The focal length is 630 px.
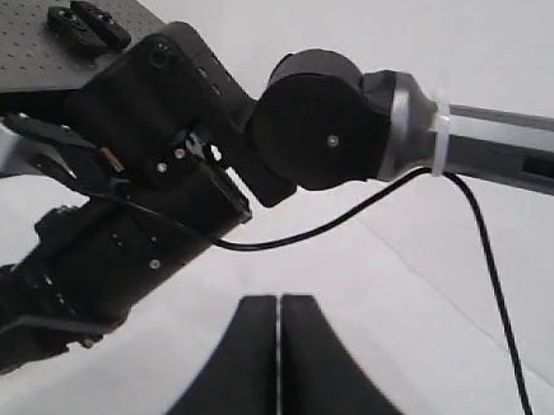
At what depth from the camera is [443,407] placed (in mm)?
668

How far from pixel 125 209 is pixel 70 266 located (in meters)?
0.039

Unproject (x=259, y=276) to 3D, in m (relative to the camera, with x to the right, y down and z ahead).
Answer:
(-0.019, 0.075, 0.690)

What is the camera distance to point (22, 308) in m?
0.294

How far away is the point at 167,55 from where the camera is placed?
0.929 feet

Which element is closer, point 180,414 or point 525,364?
point 180,414

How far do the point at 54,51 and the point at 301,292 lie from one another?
0.412 metres

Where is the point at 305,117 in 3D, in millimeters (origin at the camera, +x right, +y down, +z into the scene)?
(13, -42, 292)

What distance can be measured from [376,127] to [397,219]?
579 millimetres

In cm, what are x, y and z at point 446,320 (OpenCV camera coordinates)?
(21.4, 14.2, 80.9)

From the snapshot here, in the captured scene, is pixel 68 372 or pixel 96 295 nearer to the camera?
pixel 96 295

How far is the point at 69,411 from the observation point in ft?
1.512

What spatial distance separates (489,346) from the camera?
808mm

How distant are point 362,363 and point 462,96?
1.124 feet

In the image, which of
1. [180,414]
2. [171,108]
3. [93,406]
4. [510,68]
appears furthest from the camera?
[510,68]

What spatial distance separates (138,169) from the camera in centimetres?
29.7

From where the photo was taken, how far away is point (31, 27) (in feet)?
2.532

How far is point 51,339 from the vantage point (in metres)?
0.312

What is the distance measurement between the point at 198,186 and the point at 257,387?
21.7 cm

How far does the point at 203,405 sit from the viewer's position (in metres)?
0.081

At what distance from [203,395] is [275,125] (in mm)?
222

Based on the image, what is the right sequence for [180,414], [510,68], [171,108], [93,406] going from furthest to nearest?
1. [510,68]
2. [93,406]
3. [171,108]
4. [180,414]

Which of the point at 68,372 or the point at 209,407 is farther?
the point at 68,372
